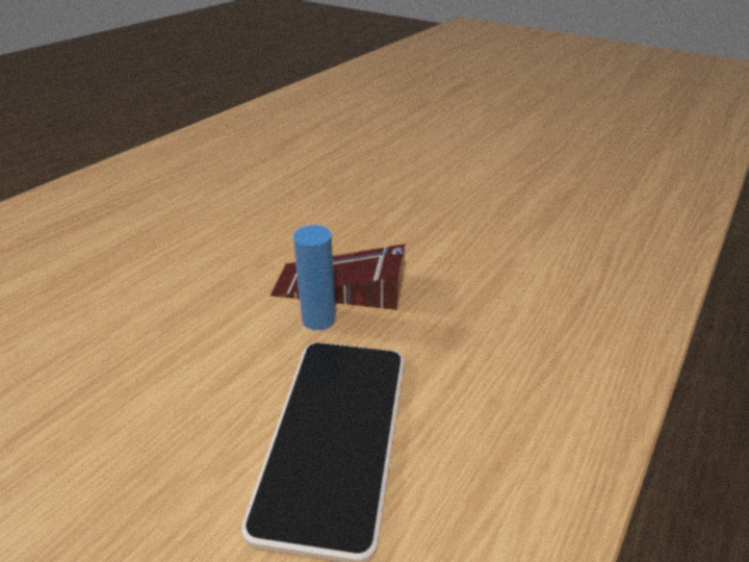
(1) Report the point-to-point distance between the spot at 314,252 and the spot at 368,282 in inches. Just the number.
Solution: 2.5
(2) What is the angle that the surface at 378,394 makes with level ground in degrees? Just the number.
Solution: 0
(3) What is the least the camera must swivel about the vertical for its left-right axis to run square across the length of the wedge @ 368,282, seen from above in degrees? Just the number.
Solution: 81
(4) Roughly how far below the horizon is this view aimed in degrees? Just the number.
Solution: 38
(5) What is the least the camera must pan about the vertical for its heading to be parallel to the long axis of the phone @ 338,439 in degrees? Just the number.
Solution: 8
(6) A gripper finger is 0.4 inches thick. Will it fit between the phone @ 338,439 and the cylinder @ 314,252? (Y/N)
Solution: Y
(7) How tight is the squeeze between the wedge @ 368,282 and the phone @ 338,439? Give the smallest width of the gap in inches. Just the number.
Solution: 2.0
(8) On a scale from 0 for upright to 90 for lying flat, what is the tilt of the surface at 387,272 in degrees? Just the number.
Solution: 73
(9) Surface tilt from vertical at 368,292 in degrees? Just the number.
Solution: 0
